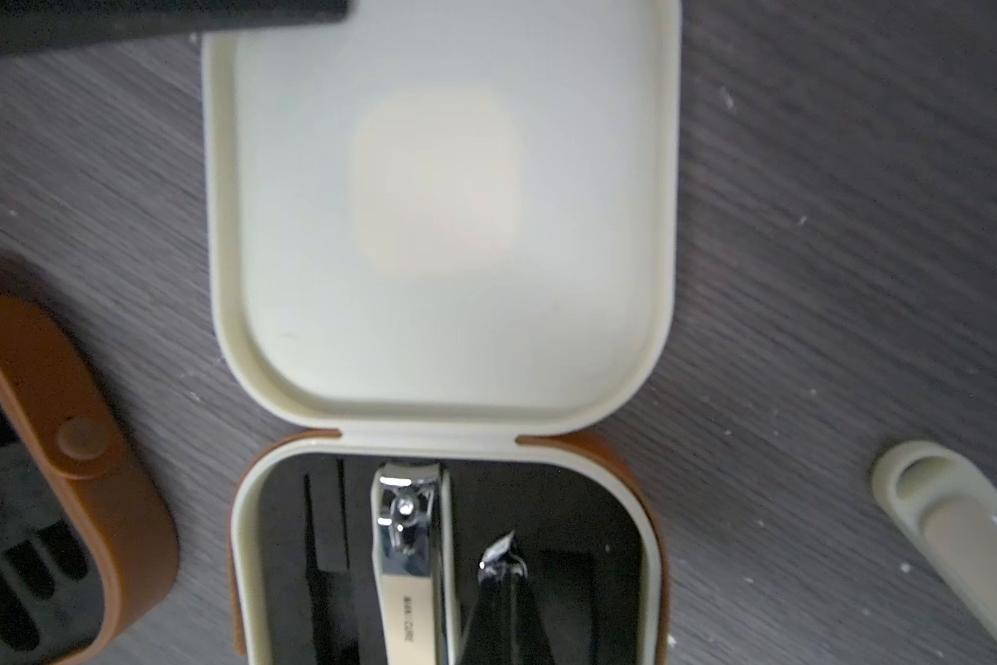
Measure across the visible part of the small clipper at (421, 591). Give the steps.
Real size ≈ 1.8 cm
Edge pixels: (378, 594), (452, 589)
Size in pixels = √((452 − 378)² + (594 − 589)²) = 74 px
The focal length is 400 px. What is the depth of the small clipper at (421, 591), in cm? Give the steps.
Depth = focal length × real size ÷ size in pixels = 400 × 1.8 ÷ 74 = 9.7 cm
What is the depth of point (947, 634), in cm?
10.2
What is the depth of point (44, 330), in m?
0.111
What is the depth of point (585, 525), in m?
0.094
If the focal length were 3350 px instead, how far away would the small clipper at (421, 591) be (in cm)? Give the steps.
Depth = focal length × real size ÷ size in pixels = 3350 × 1.8 ÷ 74 = 81.5 cm
